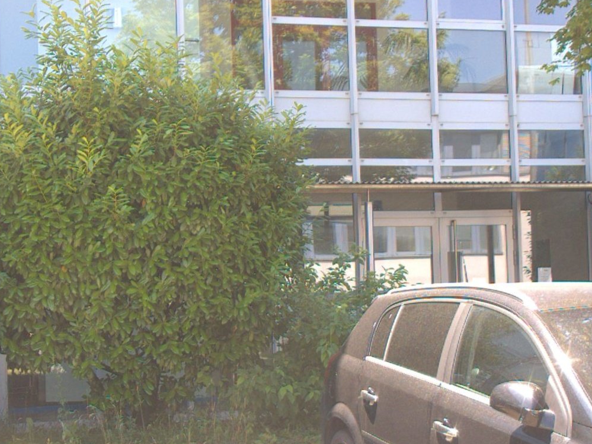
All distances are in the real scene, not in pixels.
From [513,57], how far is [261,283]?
7053 millimetres

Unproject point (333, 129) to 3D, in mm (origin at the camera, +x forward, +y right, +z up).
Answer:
(13261, 508, 1200)

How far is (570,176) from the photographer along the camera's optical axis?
1483 cm

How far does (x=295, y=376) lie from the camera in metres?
9.31

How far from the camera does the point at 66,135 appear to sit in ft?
27.8

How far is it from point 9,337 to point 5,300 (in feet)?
2.02

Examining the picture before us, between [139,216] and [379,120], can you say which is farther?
[379,120]

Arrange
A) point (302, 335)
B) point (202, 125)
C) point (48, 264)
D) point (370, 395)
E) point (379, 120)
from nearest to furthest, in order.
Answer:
point (370, 395) < point (48, 264) < point (202, 125) < point (302, 335) < point (379, 120)

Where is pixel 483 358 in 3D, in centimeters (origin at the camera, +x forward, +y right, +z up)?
(457, 88, -62)

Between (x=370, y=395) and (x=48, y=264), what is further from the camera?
(x=48, y=264)

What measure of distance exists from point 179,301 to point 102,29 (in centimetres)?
237

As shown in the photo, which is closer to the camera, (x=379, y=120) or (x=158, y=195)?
(x=158, y=195)

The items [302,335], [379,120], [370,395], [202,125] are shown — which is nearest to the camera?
[370,395]

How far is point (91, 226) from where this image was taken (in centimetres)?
792

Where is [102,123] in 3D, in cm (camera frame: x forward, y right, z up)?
(809, -164, 80)

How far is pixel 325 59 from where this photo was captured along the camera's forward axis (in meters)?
18.3

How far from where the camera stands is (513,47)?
14.1m

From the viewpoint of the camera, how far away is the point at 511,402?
12.8 feet

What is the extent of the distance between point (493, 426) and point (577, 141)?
11335 mm

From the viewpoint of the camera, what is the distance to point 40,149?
26.6 feet

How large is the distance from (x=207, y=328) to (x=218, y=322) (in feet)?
0.42

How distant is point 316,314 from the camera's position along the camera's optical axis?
9133 millimetres

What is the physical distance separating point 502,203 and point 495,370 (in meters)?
12.9
